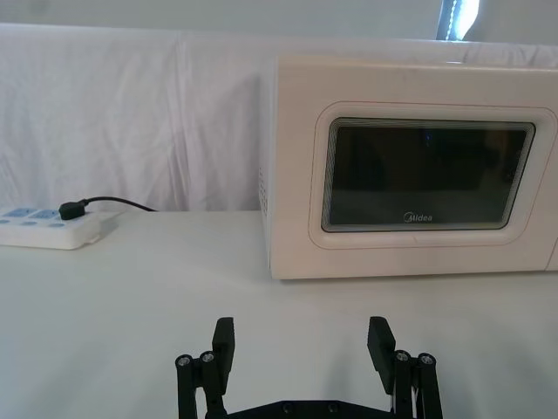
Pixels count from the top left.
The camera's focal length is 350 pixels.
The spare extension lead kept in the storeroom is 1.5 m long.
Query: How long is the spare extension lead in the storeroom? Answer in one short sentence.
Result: The spare extension lead is 1.5 m long.
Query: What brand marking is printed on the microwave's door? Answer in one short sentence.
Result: The door is marked with the name Midea.
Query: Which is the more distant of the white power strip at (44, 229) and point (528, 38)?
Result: point (528, 38)
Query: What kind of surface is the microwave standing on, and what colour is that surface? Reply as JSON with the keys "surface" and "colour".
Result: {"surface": "tabletop", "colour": "white"}
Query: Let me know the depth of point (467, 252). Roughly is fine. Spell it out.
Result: forty-one centimetres
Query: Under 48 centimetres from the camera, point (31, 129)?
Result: nope
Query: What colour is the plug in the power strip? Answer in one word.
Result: Black
